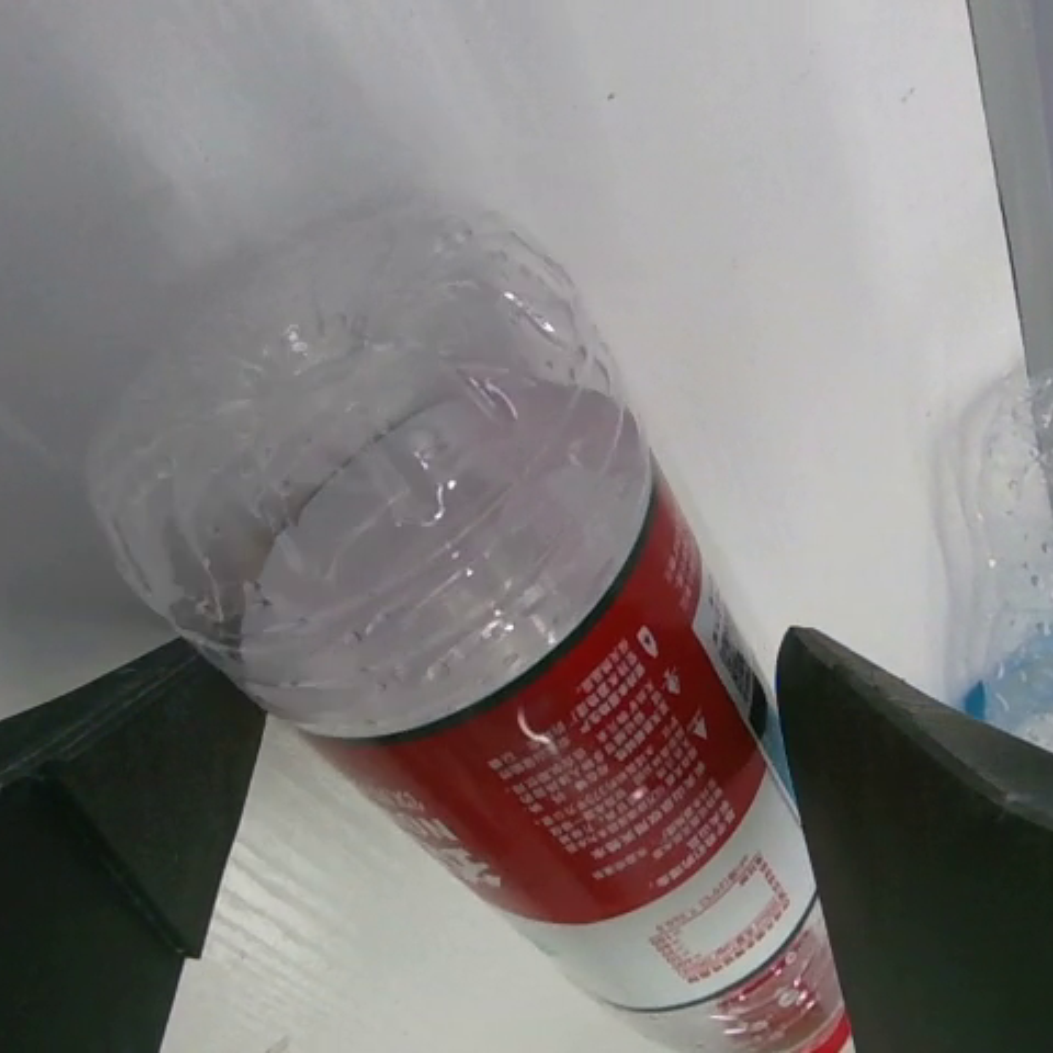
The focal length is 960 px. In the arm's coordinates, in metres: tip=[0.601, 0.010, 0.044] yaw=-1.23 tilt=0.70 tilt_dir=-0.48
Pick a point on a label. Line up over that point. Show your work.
Label: at (591, 795)
Spot straight below the gripper: (518, 642)
Offset right in the image ≈ -0.009 m (measured in the arm's xy plane; from this camera angle, the point appears right of the landing spot)
Offset up in the image ≈ 0.000 m
Image right, in the arm's axes = (cos(yaw), sin(yaw)) = (cos(-1.23), sin(-1.23)) = (0.334, -0.942)
Image up, in the arm's axes = (-sin(yaw), cos(yaw)) = (0.942, 0.334)
Move = offset right * image right + offset up * image up = -0.009 * (0.334, -0.942) + 0.000 * (0.942, 0.334) = (-0.003, 0.008) m
Goal = tip + move = (0.601, 0.010) + (-0.003, 0.008) = (0.598, 0.018) m
Distance to move = sqrt((-0.003)^2 + 0.008^2) = 0.009 m
Lined up already (within 0.02 m)? 0.009 < 0.02, so yes
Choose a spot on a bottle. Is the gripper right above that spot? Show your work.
Bottle: at (389, 514)
Spot straight below the gripper: (518, 642)
Offset right in the image ≈ -0.028 m
Offset up in the image ≈ 0.037 m
Image right, in the arm's axes = (cos(yaw), sin(yaw)) = (cos(-1.23), sin(-1.23)) = (0.334, -0.942)
Image up, in the arm's axes = (-sin(yaw), cos(yaw)) = (0.942, 0.334)
Move = offset right * image right + offset up * image up = -0.028 * (0.334, -0.942) + 0.037 * (0.942, 0.334) = (0.026, 0.039) m
Goal = tip + move = (0.601, 0.010) + (0.026, 0.039) = (0.627, 0.049) m
Distance to move = sqrt(0.026^2 + 0.039^2) = 0.047 m
Lined up (within 0.02 m)? 0.047 >= 0.02, so no
